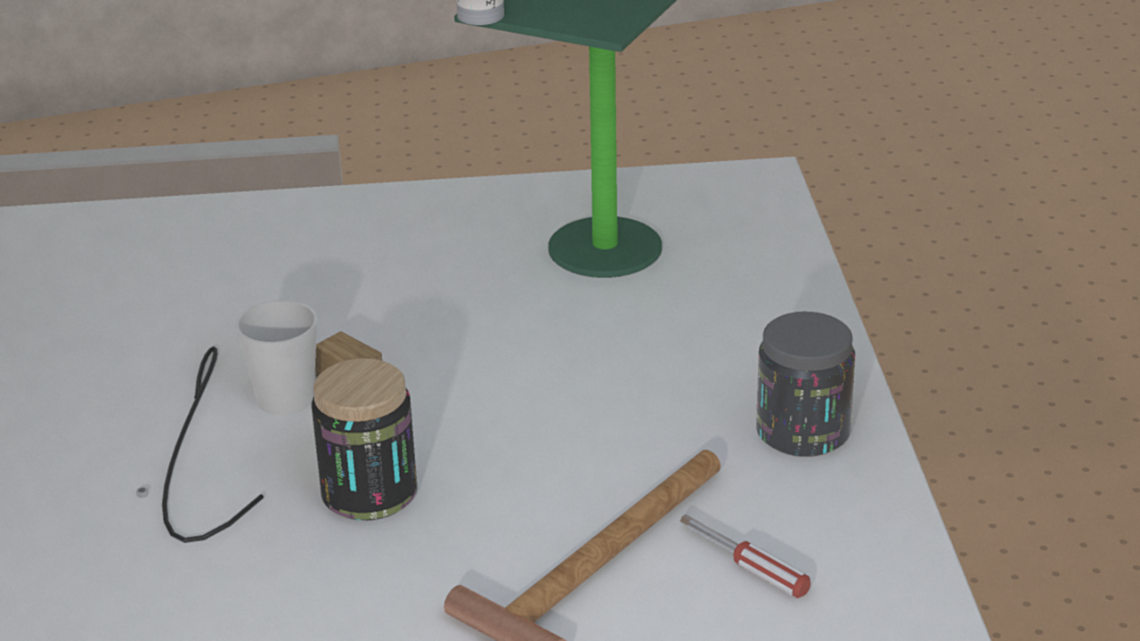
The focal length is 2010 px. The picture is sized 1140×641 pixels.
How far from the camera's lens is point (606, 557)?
66.94 inches

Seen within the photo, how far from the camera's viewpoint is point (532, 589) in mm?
1651

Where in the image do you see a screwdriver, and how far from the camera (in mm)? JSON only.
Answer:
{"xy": [756, 560], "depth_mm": 1686}

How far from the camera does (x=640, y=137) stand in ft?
12.749

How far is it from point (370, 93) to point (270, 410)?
2.231 meters

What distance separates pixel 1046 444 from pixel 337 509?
5.048 feet

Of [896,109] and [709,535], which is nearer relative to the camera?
[709,535]

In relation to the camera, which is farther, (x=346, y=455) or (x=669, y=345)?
(x=669, y=345)

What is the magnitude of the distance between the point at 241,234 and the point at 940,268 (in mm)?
1584

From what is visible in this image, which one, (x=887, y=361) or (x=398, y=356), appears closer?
(x=398, y=356)

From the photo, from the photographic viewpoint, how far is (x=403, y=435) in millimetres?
1746

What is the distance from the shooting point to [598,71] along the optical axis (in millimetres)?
2042

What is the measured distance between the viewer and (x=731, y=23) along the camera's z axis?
4.330m

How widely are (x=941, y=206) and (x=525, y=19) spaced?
185.9 centimetres

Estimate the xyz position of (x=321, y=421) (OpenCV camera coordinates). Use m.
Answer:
(-0.214, 0.087, 1.728)

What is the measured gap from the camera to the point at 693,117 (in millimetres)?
3952

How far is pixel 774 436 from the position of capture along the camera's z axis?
6.025ft

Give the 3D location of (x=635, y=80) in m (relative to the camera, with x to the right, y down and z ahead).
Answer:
(0.133, -0.489, 4.101)
